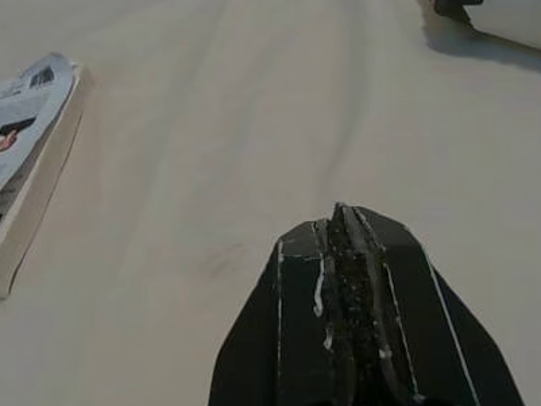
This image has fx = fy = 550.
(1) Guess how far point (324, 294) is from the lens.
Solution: 73 millimeters
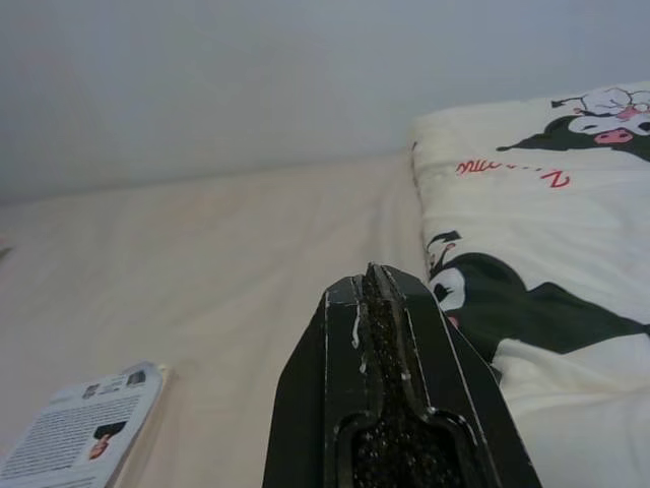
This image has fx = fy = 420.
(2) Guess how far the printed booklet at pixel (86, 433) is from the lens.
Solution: 333 millimeters
